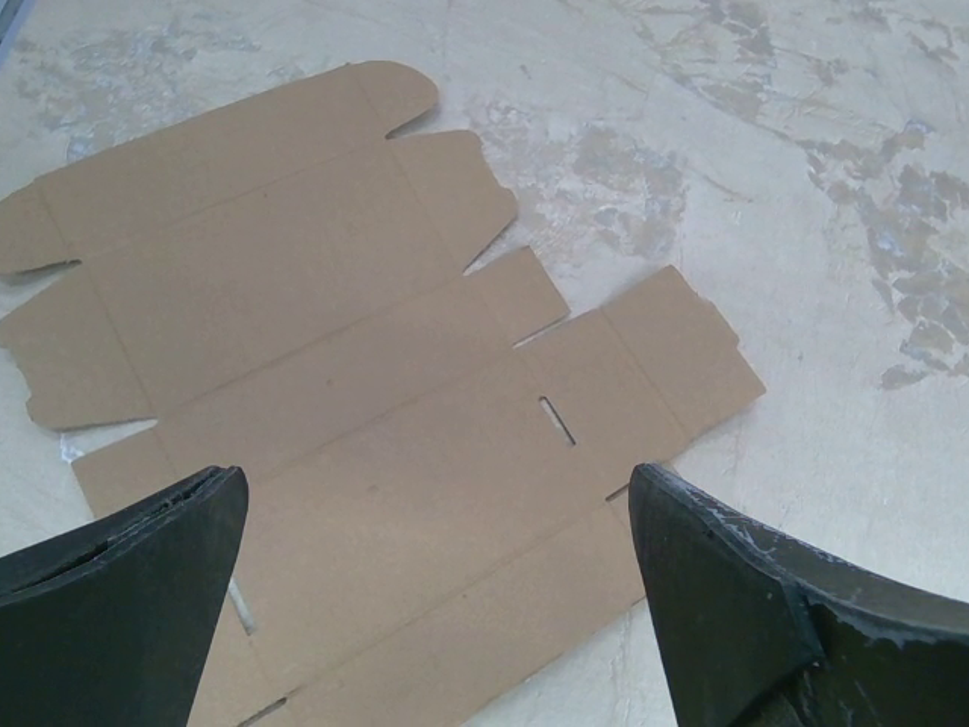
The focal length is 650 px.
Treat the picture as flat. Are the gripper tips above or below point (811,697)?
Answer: above
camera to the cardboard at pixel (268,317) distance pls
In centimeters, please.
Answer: 33.2 cm
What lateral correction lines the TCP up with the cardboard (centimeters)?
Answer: 9.4 cm to the left
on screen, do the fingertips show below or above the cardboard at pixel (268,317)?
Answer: below
